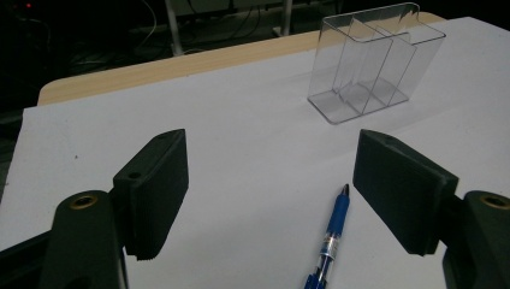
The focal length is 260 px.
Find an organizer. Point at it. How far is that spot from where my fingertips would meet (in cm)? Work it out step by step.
Where the fingertips would meet: pixel (278, 159), depth: about 11.2 cm
Organizer: pixel (378, 46), depth: about 24.4 cm
Ahead = object depth - fingertip depth = 24.4 - 11.2 = 13.2 cm
Right of the fingertips: about 10.7 cm
Down from the fingertips: about -9.9 cm
Distance = sqrt(ahead^2 + right^2 + down^2) = sqrt(13.2^2 + 10.7^2 + (-9.9)^2) = 19.7 cm
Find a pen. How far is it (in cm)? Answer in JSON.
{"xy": [325, 261], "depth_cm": 19.1}
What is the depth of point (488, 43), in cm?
45.4
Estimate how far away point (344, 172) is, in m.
0.258
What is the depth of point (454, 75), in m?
0.385
